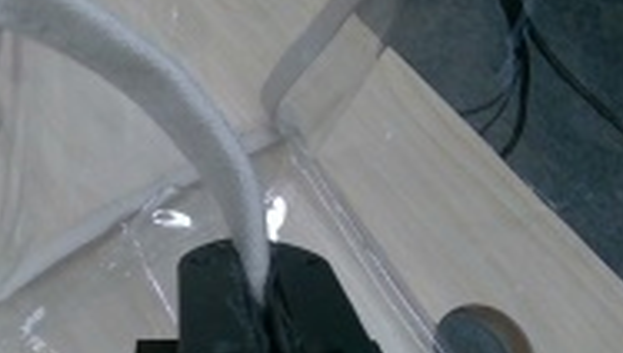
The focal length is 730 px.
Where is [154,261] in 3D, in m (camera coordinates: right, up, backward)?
(-0.065, -0.035, -0.294)

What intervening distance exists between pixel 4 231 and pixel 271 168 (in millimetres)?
120

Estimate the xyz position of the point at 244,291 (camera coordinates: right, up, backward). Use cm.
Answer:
(-0.9, -1.5, -9.6)

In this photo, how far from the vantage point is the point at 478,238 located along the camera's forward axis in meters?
0.351

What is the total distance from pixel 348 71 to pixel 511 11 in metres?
1.083

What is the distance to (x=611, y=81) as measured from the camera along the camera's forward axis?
138.0cm

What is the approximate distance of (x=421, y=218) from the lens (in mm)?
345

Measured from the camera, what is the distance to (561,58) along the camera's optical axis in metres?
1.368

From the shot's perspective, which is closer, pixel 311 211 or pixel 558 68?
pixel 311 211

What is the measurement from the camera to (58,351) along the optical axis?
0.264 meters

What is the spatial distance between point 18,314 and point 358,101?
188 millimetres

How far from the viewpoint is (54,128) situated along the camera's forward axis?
304 millimetres

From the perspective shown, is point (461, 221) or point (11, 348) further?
point (461, 221)

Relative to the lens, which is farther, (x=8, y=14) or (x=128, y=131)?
(x=128, y=131)

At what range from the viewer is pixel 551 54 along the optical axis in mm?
1363

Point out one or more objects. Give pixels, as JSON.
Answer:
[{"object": "clear plastic pouch", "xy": [54, 38]}]

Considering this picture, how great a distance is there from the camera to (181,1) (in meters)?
0.356

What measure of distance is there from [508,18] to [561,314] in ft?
3.587
